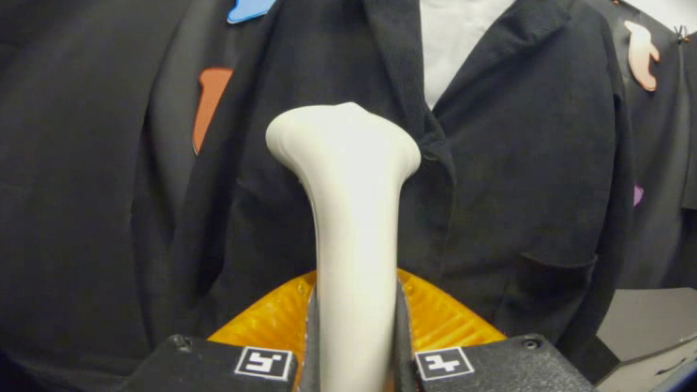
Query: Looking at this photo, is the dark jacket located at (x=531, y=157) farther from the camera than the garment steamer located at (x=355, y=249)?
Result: yes
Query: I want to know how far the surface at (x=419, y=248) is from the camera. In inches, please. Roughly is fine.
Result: roughly 9 inches
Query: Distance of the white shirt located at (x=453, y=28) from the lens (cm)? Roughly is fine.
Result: roughly 24 centimeters
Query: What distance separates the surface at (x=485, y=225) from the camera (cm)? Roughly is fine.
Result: roughly 23 centimeters
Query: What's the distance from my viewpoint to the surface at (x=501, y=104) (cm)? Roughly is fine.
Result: roughly 23 centimeters
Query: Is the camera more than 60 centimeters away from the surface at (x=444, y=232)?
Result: no
